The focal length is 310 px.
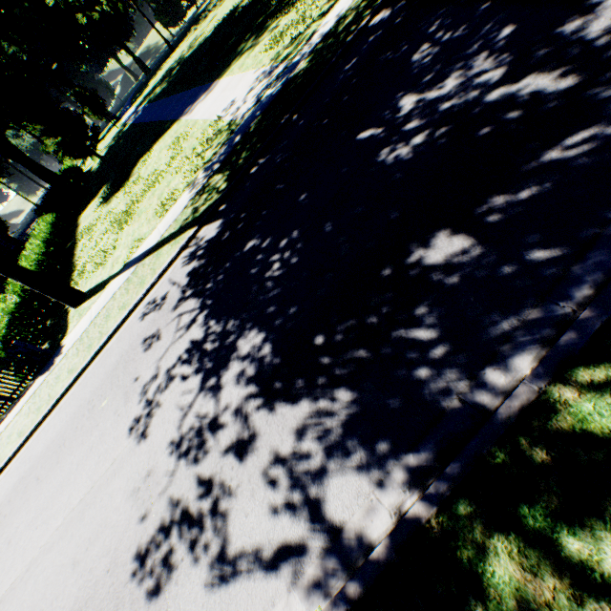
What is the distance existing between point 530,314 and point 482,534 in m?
2.08

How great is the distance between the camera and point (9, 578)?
6527 mm

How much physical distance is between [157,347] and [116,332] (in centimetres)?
295

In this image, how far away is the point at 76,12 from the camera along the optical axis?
2138 inches

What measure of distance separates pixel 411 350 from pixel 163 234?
32.8 feet

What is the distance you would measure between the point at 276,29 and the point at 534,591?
70.6 ft

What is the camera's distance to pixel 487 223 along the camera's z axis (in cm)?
388

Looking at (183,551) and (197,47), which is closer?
(183,551)

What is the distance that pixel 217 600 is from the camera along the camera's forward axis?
3.67 m

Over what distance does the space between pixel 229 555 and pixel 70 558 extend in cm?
408

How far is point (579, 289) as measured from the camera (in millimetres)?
2996

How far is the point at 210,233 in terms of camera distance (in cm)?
877

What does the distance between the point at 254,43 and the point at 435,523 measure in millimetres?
22696

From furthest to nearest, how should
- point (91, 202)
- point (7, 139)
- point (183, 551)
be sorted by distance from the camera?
point (7, 139) > point (91, 202) > point (183, 551)

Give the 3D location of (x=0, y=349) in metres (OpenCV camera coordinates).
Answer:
(-11.22, 1.63, 11.24)

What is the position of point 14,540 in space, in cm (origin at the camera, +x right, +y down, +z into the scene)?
(-678, 549, 713)

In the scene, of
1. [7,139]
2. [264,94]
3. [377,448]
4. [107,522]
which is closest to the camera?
[377,448]

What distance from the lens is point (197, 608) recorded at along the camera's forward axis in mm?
3771

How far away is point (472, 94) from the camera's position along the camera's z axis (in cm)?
512

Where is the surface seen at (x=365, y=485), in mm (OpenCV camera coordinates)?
(646, 1949, 3309)

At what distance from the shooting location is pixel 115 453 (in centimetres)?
634

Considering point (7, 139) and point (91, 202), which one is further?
point (7, 139)

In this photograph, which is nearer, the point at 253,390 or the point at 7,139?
the point at 253,390
